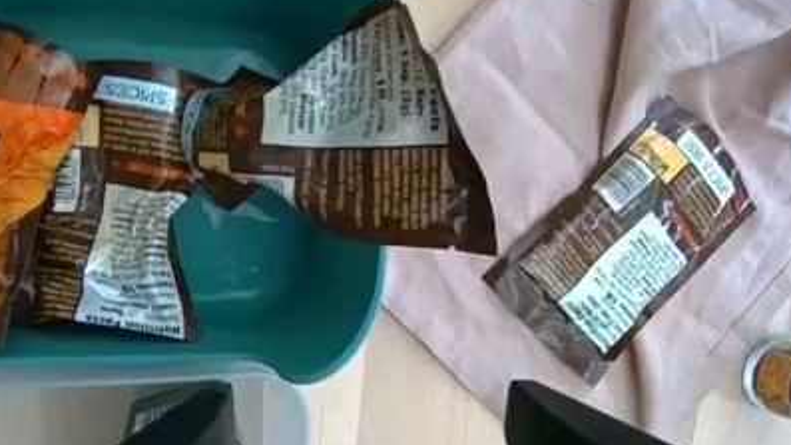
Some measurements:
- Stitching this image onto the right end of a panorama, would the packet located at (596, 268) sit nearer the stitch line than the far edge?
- no
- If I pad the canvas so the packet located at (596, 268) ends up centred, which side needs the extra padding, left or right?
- right
